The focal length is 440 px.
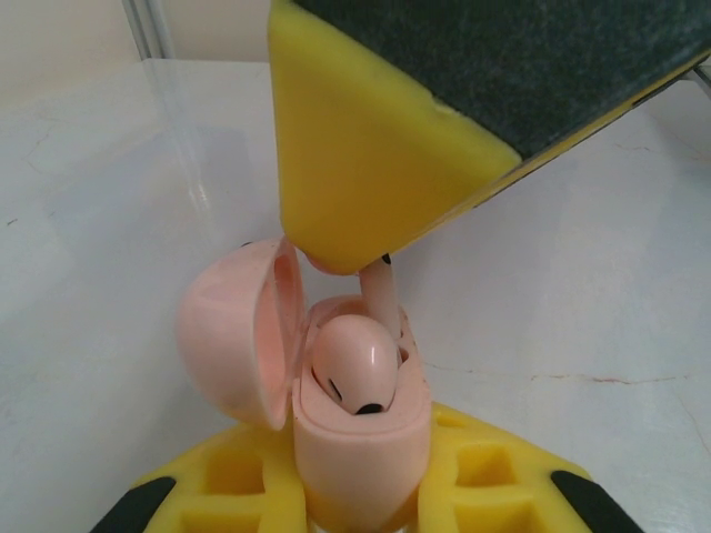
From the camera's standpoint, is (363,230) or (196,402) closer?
(363,230)

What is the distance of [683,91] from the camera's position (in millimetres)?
427

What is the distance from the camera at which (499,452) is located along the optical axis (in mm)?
71

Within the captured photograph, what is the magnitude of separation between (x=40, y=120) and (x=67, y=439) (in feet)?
1.388

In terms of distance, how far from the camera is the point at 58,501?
5.69 inches

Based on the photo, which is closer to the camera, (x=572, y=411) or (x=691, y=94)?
(x=572, y=411)

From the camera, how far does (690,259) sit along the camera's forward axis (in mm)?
226

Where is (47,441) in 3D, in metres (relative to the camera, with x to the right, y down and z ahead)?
(-0.116, 0.067, 0.162)

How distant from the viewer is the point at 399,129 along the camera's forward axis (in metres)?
0.049

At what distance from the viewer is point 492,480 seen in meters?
0.072

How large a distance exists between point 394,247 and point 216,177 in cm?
29.5

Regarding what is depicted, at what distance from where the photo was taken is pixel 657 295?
0.206 metres

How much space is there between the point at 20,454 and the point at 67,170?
26.7 cm

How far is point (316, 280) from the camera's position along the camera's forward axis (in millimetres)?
227

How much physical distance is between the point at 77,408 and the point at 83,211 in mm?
174

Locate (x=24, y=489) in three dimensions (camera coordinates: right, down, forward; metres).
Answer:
(-0.114, 0.077, 0.148)

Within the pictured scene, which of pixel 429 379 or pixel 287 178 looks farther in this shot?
pixel 429 379
